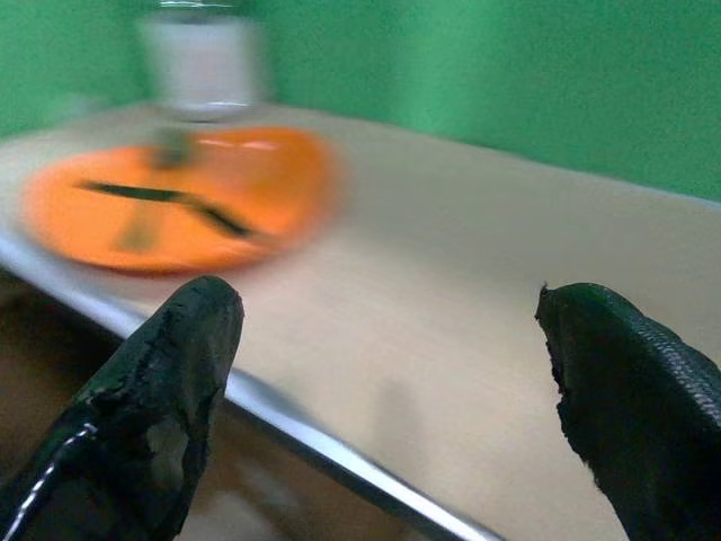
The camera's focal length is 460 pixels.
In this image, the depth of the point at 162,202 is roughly 34.2 centimeters.
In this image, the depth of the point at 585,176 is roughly 36.3 centimeters.
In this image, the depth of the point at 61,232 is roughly 30.3 centimeters.
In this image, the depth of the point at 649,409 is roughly 6.6 centimeters.
